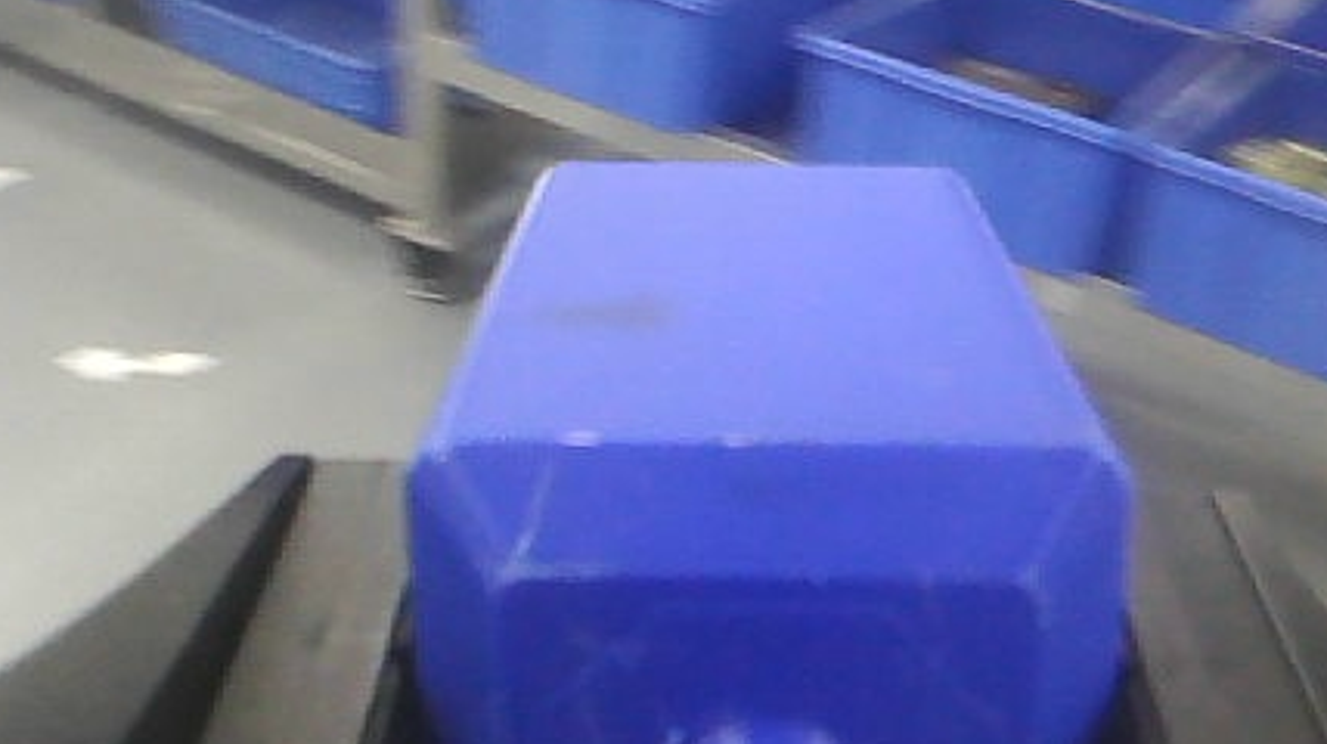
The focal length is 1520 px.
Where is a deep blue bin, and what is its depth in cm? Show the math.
Location: (770, 494)
Endpoints: (415, 593), (1119, 601)
Size in pixels = sqrt((1119 - 415)^2 + (601 - 593)^2) = 704 px
Physical size ≈ 4.3 cm
Depth = focal length * physical size / size in pixels = 1520 * 4.3 / 704 = 9.3 cm
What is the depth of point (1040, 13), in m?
1.905
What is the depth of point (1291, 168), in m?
1.634
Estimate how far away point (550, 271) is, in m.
0.116
